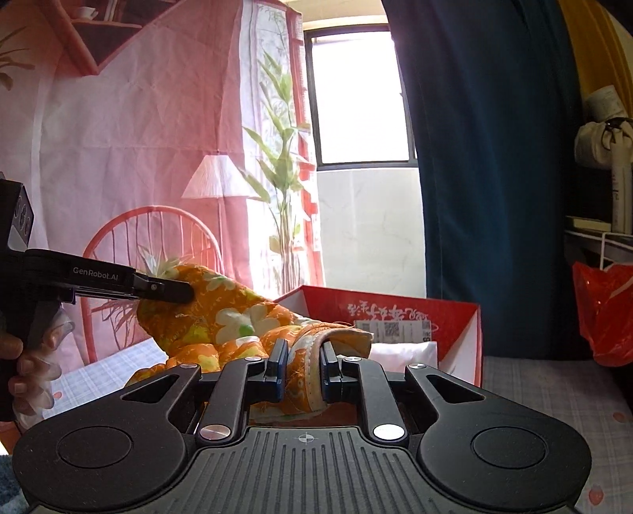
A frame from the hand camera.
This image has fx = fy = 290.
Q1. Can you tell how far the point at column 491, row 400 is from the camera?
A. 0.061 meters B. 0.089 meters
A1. A.

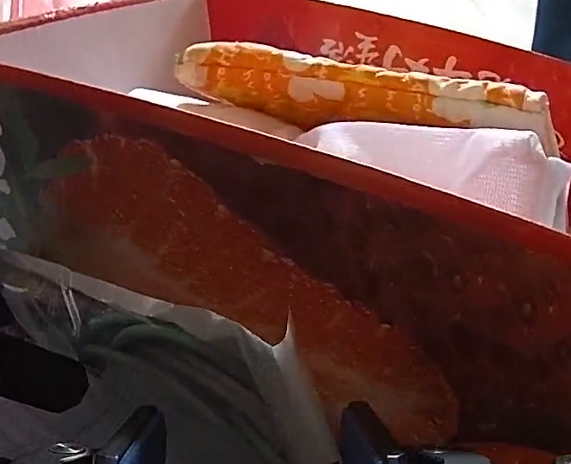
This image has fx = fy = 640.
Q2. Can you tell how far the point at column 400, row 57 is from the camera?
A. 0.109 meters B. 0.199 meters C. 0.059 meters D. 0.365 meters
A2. D.

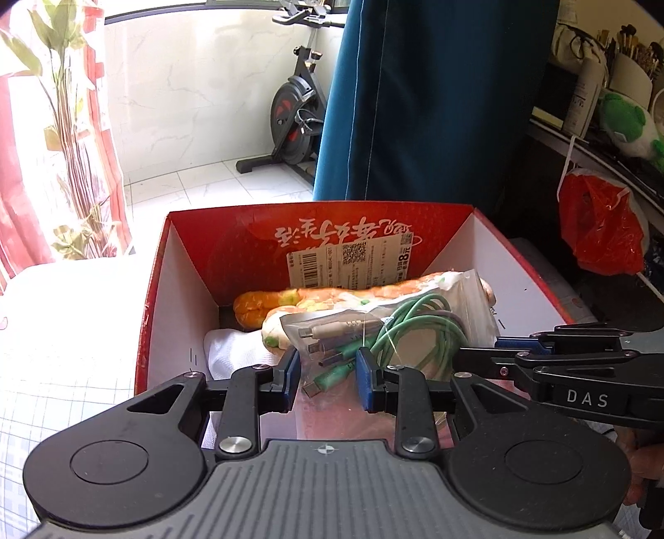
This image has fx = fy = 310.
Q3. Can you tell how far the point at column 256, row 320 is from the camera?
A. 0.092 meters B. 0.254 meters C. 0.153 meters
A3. B.

